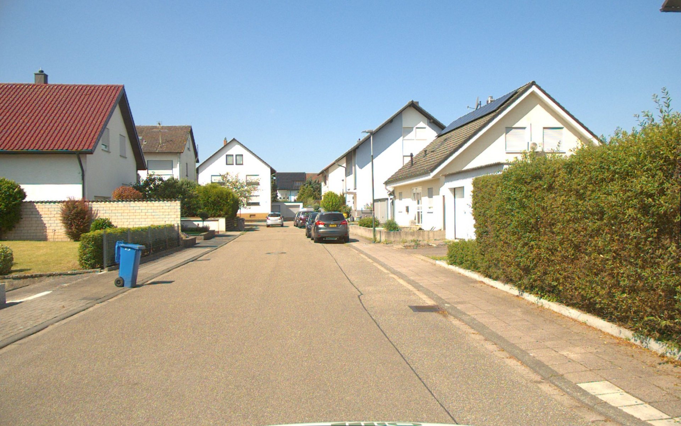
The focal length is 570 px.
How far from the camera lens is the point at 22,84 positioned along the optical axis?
105 ft

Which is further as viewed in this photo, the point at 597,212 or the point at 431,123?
the point at 431,123

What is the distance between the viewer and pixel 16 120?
95.4 feet

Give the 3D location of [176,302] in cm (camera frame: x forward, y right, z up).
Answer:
(995, -295, -155)

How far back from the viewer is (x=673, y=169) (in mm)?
5312

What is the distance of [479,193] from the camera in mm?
11586

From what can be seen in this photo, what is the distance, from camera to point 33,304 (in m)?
9.94

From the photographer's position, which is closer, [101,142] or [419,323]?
[419,323]

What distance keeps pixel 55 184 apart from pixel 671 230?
2805 centimetres

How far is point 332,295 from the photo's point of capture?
34.6 feet

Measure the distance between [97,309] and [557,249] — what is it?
750 centimetres

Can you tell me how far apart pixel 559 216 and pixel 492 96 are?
30.1m

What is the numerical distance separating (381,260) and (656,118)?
1295cm

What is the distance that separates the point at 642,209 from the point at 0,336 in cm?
791

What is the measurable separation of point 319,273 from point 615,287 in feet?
27.4

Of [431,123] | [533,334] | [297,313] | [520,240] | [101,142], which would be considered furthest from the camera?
[431,123]

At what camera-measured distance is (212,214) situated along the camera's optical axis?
47.0 m

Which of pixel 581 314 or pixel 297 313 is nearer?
pixel 581 314

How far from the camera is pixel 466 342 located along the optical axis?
6993 millimetres

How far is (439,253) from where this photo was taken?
63.4ft

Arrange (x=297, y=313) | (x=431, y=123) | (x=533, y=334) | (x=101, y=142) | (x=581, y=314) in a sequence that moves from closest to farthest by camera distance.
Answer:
(x=533, y=334) < (x=581, y=314) < (x=297, y=313) < (x=101, y=142) < (x=431, y=123)

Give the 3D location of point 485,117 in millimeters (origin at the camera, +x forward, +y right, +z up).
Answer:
(31392, 7631, 4806)

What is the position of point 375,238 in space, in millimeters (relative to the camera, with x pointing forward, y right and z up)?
(27314, 1407, -1293)
